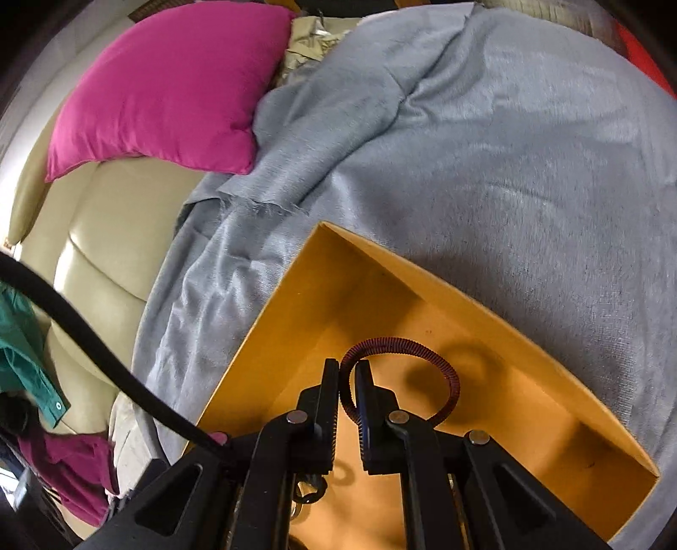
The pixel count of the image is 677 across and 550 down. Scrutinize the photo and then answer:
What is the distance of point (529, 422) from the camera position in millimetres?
96

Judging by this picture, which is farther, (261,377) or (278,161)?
(278,161)

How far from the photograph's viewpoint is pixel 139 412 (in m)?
0.31

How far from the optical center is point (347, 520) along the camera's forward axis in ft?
0.41

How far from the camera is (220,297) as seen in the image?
0.28 metres

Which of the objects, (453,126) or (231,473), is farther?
(453,126)

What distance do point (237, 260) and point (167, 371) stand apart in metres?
0.18

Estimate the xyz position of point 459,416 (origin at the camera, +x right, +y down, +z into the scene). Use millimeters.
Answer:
(62, 63, 117)

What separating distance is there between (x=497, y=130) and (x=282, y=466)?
0.29 meters

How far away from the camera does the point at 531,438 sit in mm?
92

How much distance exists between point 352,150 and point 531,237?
7.71 inches

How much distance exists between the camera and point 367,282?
169 millimetres

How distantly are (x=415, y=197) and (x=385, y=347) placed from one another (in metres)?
0.12

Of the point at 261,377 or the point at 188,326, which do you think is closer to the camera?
the point at 261,377

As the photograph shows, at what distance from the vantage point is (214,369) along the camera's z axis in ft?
0.75

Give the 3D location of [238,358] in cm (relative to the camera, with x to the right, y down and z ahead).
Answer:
(-5.8, 3.4, 13.4)

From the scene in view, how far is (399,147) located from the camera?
21.8 cm

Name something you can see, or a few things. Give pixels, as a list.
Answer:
- maroon ribbed bangle (449,372)
